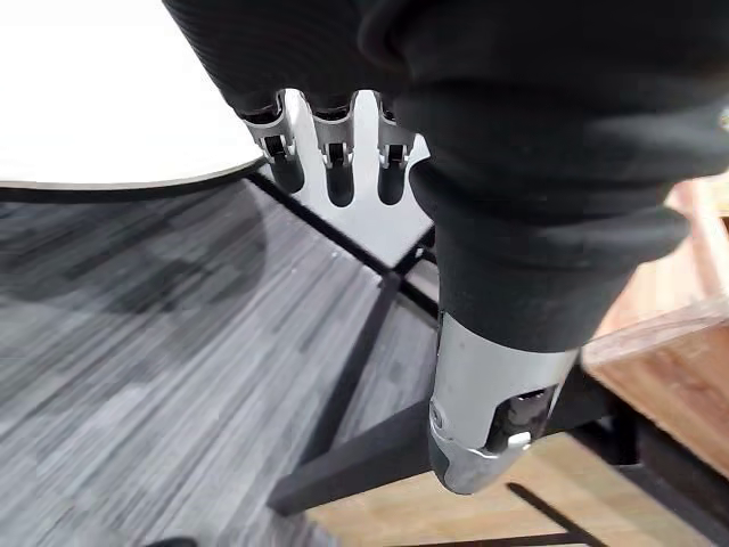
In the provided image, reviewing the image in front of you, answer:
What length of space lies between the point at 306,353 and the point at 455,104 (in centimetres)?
74.1

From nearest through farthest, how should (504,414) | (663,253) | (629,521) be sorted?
(663,253), (504,414), (629,521)

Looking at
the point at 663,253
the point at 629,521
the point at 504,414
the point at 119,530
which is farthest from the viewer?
the point at 119,530

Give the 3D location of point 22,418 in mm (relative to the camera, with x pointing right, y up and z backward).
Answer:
(-491, -187, -474)

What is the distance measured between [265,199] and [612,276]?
39.38 inches

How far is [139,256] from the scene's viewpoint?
0.69 metres

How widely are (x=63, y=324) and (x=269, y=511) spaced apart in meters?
0.45

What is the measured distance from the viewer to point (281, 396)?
673 millimetres

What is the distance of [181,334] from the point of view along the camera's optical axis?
0.65 metres

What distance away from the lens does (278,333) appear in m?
0.75

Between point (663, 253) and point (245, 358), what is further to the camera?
point (245, 358)

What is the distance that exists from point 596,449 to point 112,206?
35.37 inches

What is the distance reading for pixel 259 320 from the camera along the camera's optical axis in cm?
74.3

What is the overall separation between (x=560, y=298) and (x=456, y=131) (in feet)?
0.12

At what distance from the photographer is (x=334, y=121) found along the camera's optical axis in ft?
0.49

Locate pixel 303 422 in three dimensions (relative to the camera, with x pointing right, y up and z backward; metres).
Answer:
(-0.136, -0.265, -0.664)

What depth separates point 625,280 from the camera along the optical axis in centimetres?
6.7

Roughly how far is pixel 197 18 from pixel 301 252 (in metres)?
0.86

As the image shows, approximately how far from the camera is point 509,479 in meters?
0.27

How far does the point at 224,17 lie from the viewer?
6.8 cm

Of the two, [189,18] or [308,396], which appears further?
[308,396]

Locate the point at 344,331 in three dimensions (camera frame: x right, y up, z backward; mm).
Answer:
(-72, -114, -842)

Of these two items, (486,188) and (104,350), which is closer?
(486,188)
